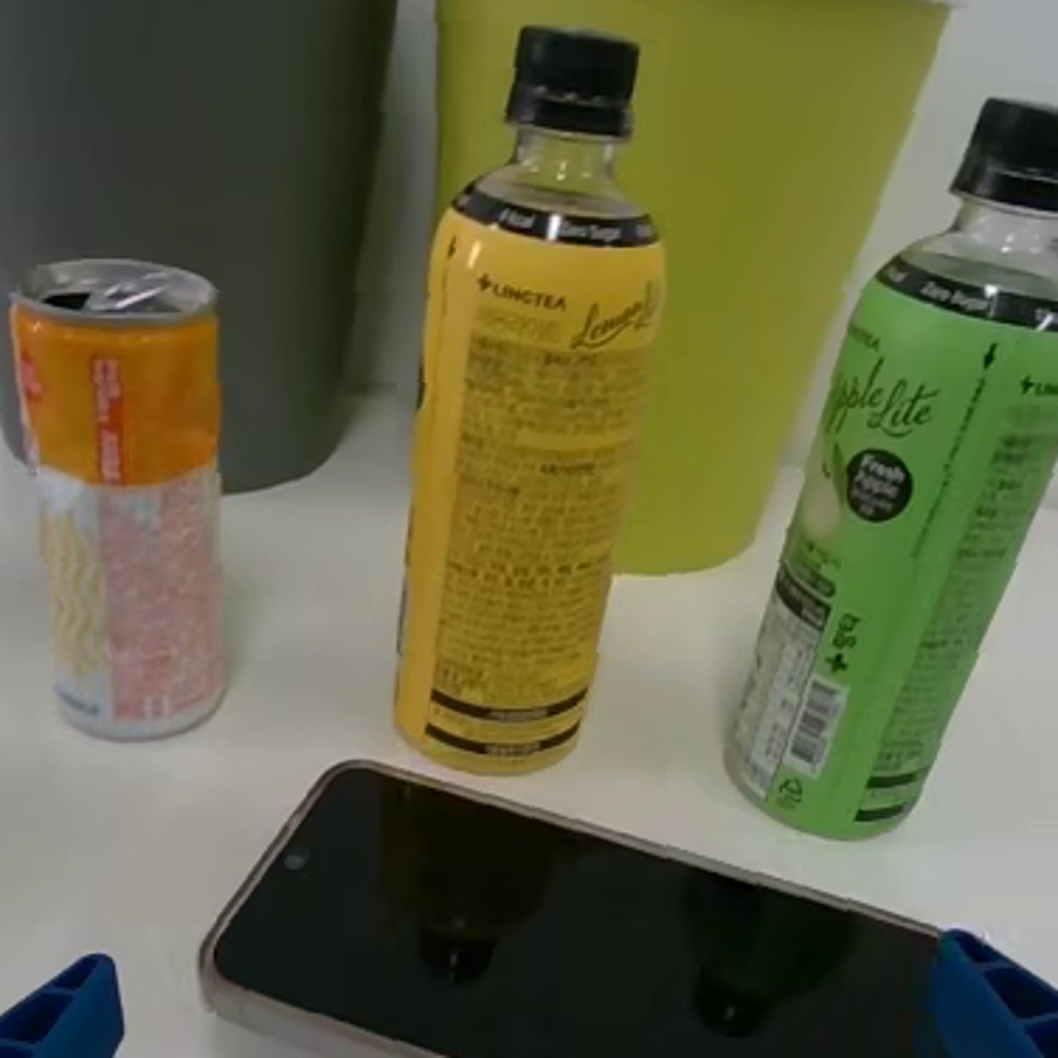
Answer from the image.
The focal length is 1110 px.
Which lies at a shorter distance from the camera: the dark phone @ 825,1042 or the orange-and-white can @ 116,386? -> The dark phone, it seems.
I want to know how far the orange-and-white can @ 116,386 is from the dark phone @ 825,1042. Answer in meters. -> The distance is about 0.229 meters.
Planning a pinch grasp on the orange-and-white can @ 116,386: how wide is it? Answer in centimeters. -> It measures about 4.7 centimeters.
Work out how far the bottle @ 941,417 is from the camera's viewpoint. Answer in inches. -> 10.6 inches or so.
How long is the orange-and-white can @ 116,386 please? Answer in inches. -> Roughly 5.4 inches at its longest.
